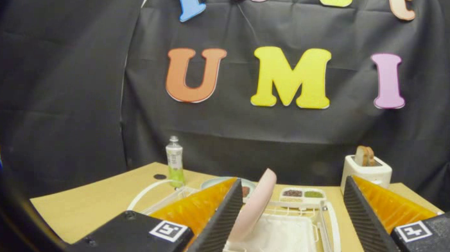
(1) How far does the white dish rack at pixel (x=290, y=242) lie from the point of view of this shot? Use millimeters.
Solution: 374 mm
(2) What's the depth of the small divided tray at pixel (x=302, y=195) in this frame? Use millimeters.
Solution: 651 mm
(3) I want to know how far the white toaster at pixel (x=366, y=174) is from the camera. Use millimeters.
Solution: 474 mm
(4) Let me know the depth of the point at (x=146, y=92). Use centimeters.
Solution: 101.7 cm
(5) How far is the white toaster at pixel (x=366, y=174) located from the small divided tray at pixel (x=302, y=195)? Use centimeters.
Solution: 25.1 cm
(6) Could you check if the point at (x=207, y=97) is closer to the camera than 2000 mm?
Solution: yes
